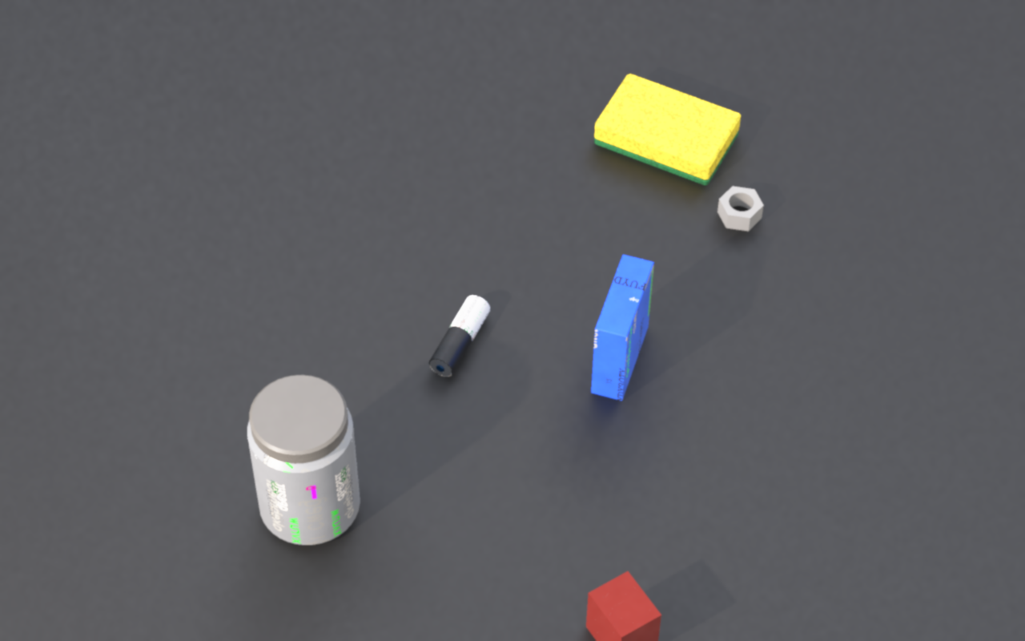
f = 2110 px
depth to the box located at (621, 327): 1.59 meters
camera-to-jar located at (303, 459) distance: 1.48 meters
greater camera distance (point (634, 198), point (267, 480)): Point (634, 198)
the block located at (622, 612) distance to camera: 1.48 meters
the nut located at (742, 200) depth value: 1.77 meters
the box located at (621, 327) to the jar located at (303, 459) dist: 0.27 meters
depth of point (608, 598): 1.49 meters
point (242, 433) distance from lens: 1.63 meters
